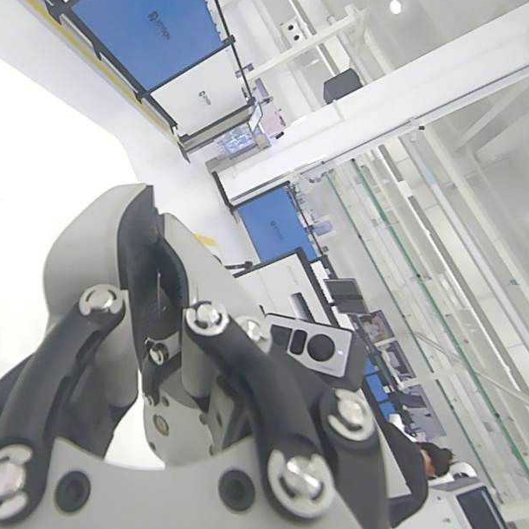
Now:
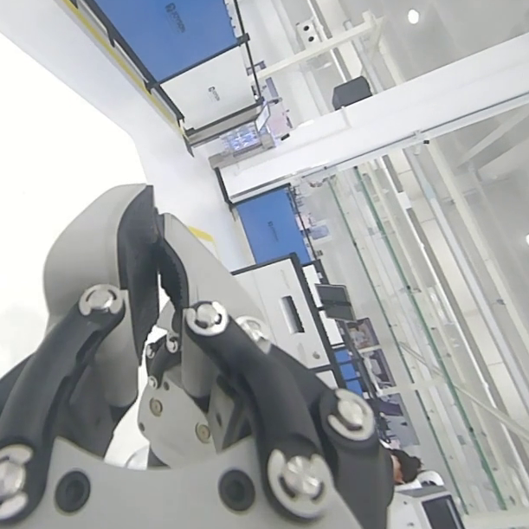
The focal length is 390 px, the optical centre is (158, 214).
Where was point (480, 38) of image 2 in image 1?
[464, 21]
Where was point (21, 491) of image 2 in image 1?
on the gripper
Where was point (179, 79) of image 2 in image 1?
[169, 86]
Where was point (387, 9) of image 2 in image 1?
[369, 2]
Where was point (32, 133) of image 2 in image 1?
[11, 135]
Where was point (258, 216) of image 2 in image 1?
[260, 217]
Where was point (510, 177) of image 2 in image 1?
[509, 156]
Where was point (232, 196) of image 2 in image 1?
[232, 199]
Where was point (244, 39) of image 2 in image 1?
[230, 41]
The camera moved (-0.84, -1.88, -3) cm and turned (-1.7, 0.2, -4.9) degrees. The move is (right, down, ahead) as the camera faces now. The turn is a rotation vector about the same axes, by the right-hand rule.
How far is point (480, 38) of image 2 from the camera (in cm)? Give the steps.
Match in image 1: (464, 21)
Lens distortion: small
With the camera's turn undone = (464, 21) rotated by (1.7, -0.2, 4.9) degrees = (482, 34)
Disparity in y = 34 − 38 = -4 px, too small to triangulate
Depth ≈ 334.5 cm
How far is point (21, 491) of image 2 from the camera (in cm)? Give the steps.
Match in image 1: it moves with the camera, so can't triangulate
Depth ≈ 6.0 cm
